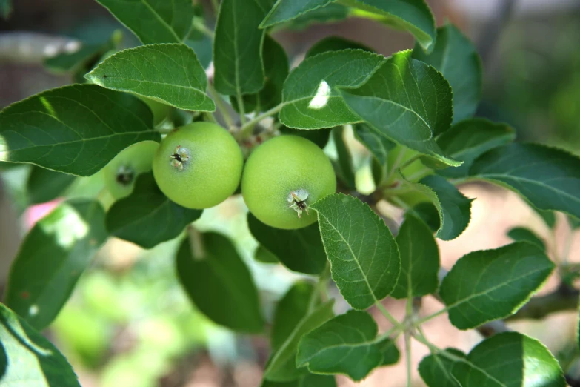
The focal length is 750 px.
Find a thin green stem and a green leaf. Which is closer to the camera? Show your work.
Thin green stem: at (221, 105), depth ~ 34.4 cm
Green leaf: at (158, 75), depth ~ 28.5 cm
Depths: 28.5 < 34.4
Closer: green leaf
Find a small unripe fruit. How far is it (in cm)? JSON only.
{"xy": [287, 182], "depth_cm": 29.6}
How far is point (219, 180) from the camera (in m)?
0.301
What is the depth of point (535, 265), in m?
0.320
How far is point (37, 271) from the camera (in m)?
0.382
